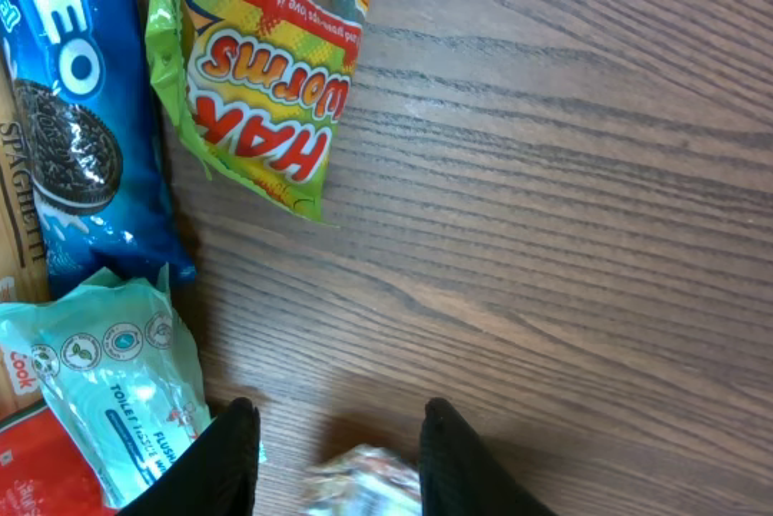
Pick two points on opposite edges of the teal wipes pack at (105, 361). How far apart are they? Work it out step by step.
Physical size ≈ 5.8 cm
Opposite edges: (49, 404), (172, 310)
Size in pixels = √((172 − 49)² + (404 − 310)²) = 155 px
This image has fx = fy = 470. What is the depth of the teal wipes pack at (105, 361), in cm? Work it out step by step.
Distance from the camera = focal length × physical size / size in pixels = 470 × 5.8 / 155 = 17.6 cm
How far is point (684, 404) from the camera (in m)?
0.26
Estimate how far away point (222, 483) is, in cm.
6.9
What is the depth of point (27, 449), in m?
0.20
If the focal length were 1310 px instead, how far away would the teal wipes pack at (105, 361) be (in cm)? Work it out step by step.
Distance from the camera = focal length × physical size / size in pixels = 1310 × 5.8 / 155 = 49.0 cm
